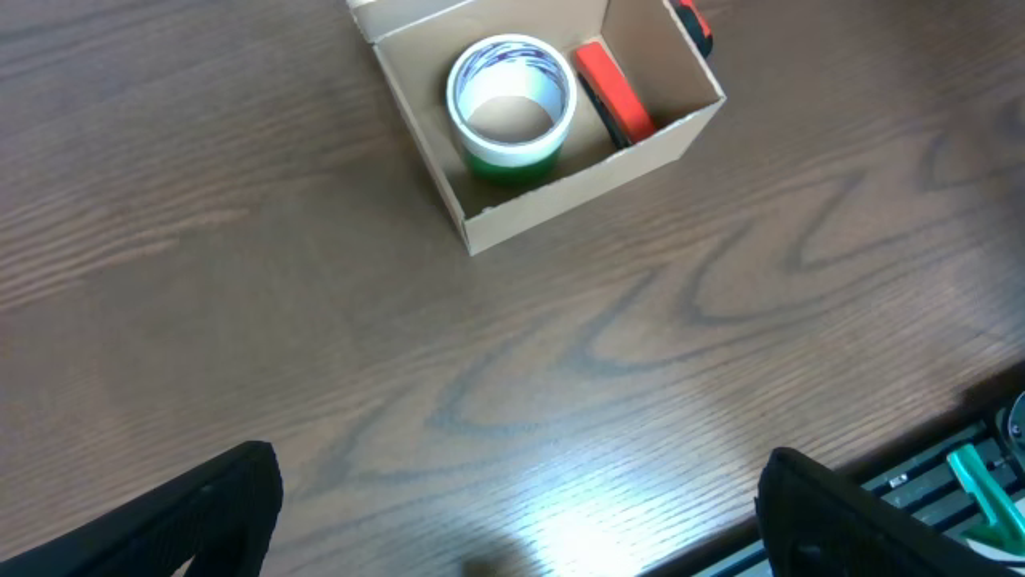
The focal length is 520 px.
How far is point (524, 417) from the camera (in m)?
0.396
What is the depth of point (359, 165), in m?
0.427
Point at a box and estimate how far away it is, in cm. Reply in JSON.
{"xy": [418, 31], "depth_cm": 34.7}
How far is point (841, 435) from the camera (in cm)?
39.8
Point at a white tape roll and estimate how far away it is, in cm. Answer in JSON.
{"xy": [510, 64], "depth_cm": 38.8}
